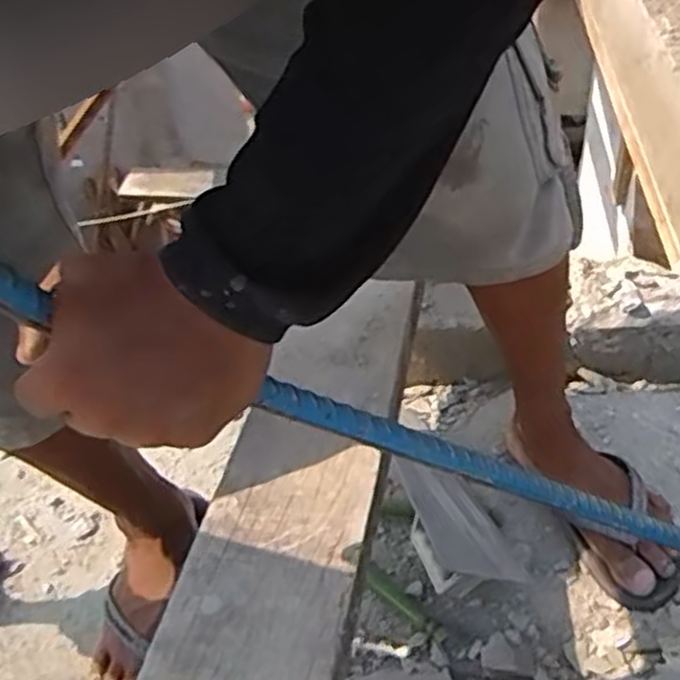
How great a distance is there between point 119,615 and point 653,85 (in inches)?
52.03

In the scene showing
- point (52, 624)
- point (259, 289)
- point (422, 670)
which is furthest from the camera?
point (52, 624)

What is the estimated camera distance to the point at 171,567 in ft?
2.385

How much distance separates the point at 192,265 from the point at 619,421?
65.7 cm

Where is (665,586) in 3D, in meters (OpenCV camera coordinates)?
(0.313, 0.238, 0.697)

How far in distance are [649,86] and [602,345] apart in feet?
2.653

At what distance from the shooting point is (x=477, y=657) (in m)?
0.707

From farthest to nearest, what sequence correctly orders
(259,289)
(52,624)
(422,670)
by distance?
1. (52,624)
2. (422,670)
3. (259,289)

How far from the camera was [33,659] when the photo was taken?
2.518 ft

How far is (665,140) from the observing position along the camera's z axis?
4.408 feet

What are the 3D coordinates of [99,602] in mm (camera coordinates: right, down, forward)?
(-240, 267, 804)

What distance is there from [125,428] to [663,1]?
1510 mm

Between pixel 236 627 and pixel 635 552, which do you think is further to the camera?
pixel 635 552

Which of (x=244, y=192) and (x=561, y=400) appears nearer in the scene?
(x=244, y=192)

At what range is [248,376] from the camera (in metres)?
0.385

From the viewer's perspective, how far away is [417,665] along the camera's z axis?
71.0 centimetres

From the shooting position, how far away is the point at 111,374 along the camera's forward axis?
364mm

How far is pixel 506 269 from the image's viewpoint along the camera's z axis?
61.6cm

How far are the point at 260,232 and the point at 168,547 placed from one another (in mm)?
465

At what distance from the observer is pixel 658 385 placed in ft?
3.085

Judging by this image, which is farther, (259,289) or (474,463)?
(474,463)

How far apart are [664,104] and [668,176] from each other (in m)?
0.150

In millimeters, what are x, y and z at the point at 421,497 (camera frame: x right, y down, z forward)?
(82, 156, 746)
